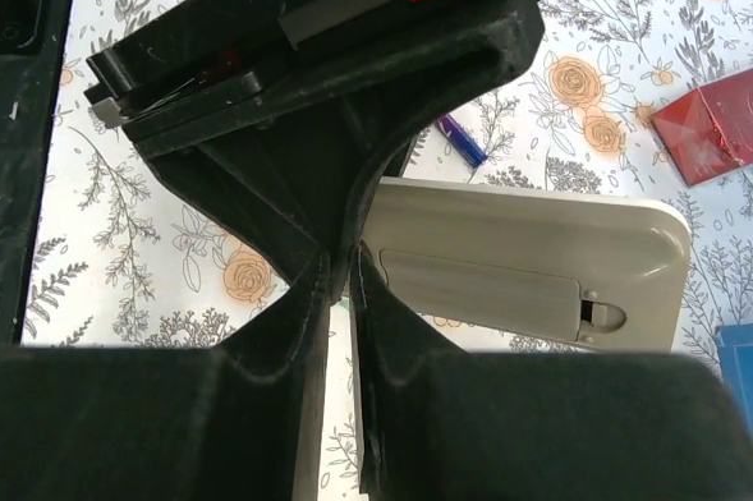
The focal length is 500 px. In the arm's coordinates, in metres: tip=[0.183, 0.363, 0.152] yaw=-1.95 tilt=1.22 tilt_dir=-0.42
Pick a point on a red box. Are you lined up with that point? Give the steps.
Red box: at (706, 127)
Where the gripper would land if it went straight down: (339, 264)
Error right in the image ≈ 0.233 m
Error up in the image ≈ 0.111 m
Image right, in the arm's axes = (cos(yaw), sin(yaw)) = (cos(-1.95), sin(-1.95)) = (-0.370, -0.929)
Image up, in the arm's axes = (-sin(yaw), cos(yaw)) = (0.929, -0.370)
Move = error right × image right + error up × image up = 0.233 × (-0.370, -0.929) + 0.111 × (0.929, -0.370) = (0.017, -0.258) m
Goal = tip + move = (0.183, 0.363) + (0.017, -0.258) = (0.200, 0.105) m
Distance to move = √(0.017² + (-0.258)²) = 0.259 m
Lined up (within 0.02 m)? 0.259 ≥ 0.02, so no
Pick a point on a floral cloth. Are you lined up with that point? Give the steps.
Floral cloth: at (648, 22)
Where the gripper would land if it went straight down: (339, 264)
Error right in the image ≈ 0.243 m
Error up in the image ≈ 0.216 m
Image right, in the arm's axes = (cos(yaw), sin(yaw)) = (cos(-1.95), sin(-1.95)) = (-0.370, -0.929)
Image up, in the arm's axes = (-sin(yaw), cos(yaw)) = (0.929, -0.370)
Move = error right × image right + error up × image up = 0.243 × (-0.370, -0.929) + 0.216 × (0.929, -0.370) = (0.111, -0.306) m
Goal = tip + move = (0.183, 0.363) + (0.111, -0.306) = (0.294, 0.057) m
Distance to move = √(0.111² + (-0.306)²) = 0.326 m
Lined up (within 0.02 m)? 0.326 ≥ 0.02, so no
